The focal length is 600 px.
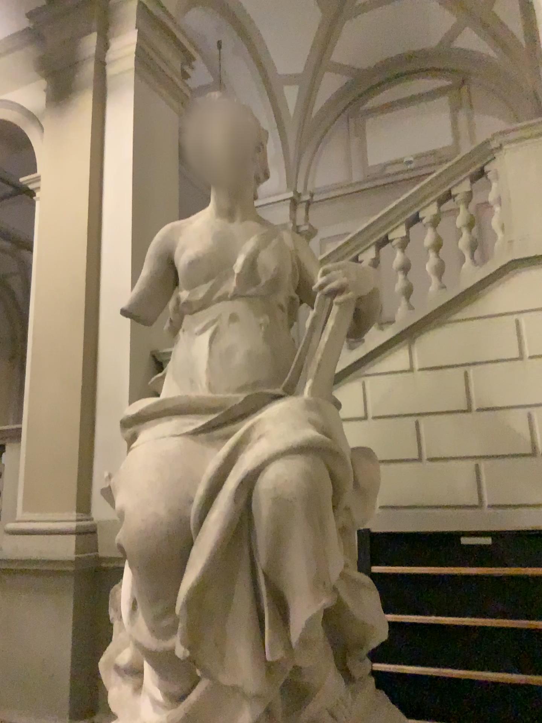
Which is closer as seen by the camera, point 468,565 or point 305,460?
point 305,460

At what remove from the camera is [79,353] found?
476 cm

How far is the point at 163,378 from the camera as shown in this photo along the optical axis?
275cm

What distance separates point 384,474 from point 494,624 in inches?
46.9

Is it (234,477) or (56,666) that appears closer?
(234,477)

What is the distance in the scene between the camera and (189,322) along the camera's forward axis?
280 cm

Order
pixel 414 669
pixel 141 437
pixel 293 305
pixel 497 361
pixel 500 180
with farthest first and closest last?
1. pixel 500 180
2. pixel 497 361
3. pixel 414 669
4. pixel 293 305
5. pixel 141 437

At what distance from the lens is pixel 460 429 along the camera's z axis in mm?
3861

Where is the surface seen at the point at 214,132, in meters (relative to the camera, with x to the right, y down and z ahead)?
(-0.27, -1.10, 2.99)

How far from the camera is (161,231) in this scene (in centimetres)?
303

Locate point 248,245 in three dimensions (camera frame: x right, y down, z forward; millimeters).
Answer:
(-103, -518, 2893)

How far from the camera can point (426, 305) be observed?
4113 mm

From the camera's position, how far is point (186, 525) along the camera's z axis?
6.97 feet

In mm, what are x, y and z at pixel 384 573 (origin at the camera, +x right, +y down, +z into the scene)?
(635, 1222, 3357)

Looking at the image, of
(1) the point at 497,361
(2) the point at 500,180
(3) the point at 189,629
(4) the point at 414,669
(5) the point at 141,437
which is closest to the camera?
(3) the point at 189,629

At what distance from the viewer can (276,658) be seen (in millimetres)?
1914

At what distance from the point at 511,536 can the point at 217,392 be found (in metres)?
1.87

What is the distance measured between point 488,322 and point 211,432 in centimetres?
226

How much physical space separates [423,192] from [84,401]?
2981mm

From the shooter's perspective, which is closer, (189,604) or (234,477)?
(189,604)

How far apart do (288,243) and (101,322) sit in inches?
91.4

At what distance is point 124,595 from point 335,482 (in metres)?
0.91

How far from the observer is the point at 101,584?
4.38 m
